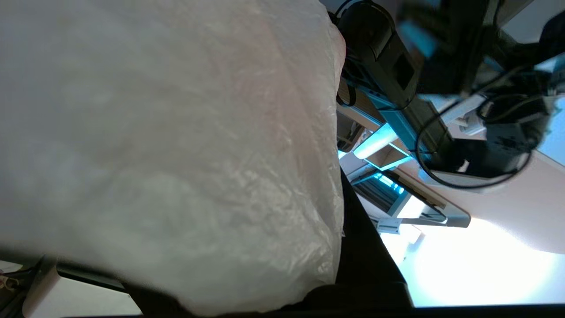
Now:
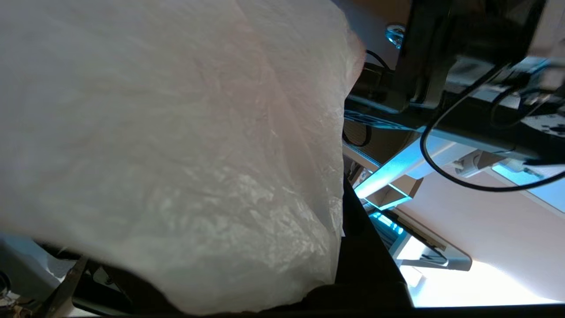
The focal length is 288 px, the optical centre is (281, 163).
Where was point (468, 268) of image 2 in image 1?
[466, 225]
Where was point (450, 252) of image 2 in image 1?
[449, 210]
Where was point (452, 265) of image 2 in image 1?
[451, 222]
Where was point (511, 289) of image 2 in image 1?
[507, 244]
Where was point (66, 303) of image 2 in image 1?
[52, 271]
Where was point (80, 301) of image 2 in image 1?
[65, 270]
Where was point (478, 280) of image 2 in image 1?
[476, 236]
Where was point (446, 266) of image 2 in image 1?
[445, 223]
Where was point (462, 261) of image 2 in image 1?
[461, 218]
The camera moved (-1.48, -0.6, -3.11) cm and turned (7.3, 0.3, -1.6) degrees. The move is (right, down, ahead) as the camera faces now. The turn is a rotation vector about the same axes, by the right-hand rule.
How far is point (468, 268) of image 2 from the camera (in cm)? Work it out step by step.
In image 1: (466, 225)
Lens distortion: small
Without the rotation = (466, 225) rotated by (-7.3, -0.3, 1.6) degrees = (468, 270)
Shift in y = 270 - 268 = 2 px, too small to triangulate
Estimated depth ≈ 176.5 cm
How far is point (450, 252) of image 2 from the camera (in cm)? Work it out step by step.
In image 1: (449, 210)
Lens distortion: small
Without the rotation = (449, 210) rotated by (-7.3, -0.3, 1.6) degrees = (450, 253)
Shift in y = 253 - 252 = 1 px, too small to triangulate
Estimated depth ≈ 183.2 cm
